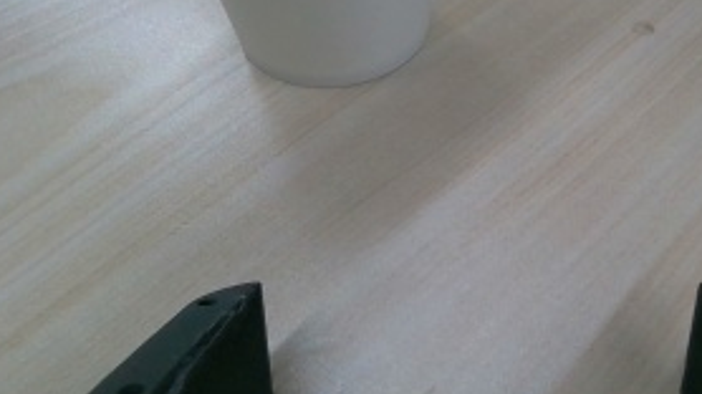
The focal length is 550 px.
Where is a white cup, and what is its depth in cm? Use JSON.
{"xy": [329, 31], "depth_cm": 12.9}
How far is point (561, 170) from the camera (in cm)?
13.0
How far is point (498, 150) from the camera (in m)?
0.133
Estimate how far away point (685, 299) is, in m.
0.113
